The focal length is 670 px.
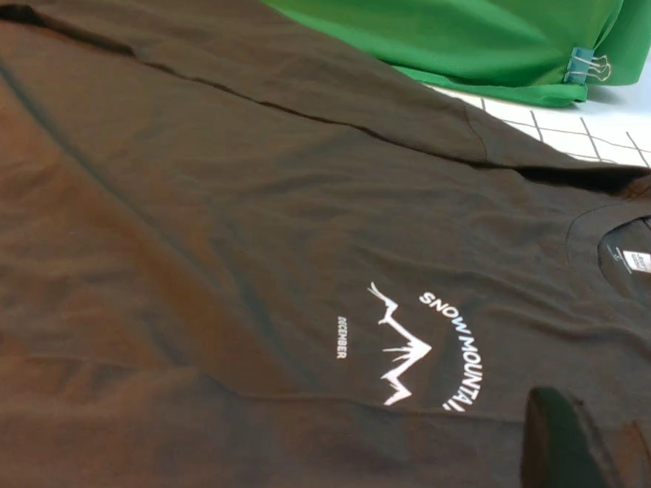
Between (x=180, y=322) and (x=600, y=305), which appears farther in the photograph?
(x=600, y=305)

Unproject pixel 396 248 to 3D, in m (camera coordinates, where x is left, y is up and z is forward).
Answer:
(-0.042, -0.003, 0.396)

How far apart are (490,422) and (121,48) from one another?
40.4 centimetres

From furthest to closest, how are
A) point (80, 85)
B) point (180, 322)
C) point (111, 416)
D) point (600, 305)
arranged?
point (80, 85) > point (600, 305) > point (180, 322) > point (111, 416)

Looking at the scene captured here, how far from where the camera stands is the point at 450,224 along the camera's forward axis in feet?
1.408

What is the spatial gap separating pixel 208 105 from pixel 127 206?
149mm

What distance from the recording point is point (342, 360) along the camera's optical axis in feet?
1.024

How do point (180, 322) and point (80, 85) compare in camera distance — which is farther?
point (80, 85)

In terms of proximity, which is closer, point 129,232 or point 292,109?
point 129,232

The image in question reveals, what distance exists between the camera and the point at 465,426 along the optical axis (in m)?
0.290

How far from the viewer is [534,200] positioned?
0.473 m

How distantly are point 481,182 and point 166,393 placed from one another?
295mm

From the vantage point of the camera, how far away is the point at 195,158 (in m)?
0.437

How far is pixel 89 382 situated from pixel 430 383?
0.146 m

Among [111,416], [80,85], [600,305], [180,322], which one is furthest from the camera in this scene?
[80,85]

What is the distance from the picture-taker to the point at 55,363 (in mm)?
279

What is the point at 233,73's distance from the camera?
53.7 centimetres

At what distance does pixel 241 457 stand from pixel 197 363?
0.165 feet

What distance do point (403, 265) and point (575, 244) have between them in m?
0.132

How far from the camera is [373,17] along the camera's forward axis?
62.2 centimetres

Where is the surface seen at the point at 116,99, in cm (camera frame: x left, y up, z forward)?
(14.2, 9.9, 47.9)

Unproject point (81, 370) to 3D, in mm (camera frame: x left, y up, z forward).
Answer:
(97, -51, 277)

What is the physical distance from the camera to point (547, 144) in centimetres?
53.3
